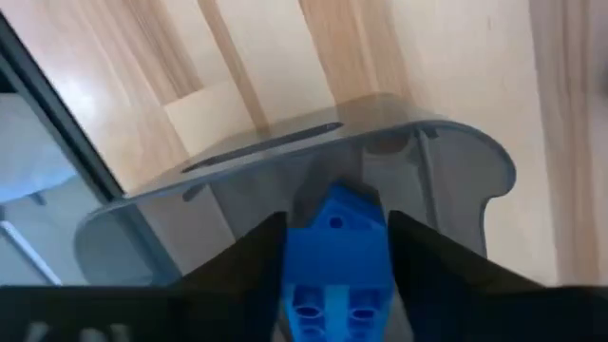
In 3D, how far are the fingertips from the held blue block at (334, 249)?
1.5 centimetres
